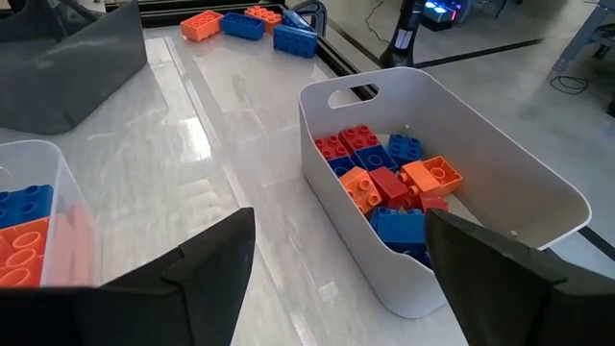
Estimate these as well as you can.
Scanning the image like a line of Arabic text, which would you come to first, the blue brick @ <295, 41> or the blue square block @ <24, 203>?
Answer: The blue brick.
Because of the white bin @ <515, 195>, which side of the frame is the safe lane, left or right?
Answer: Left.
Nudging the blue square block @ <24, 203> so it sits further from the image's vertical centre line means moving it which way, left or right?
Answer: Left.
